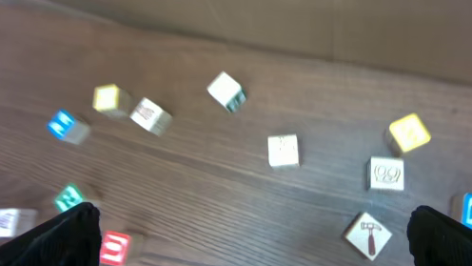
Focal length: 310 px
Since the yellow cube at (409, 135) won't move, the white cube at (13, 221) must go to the right in the image to meet it.
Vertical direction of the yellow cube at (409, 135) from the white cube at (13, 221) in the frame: up
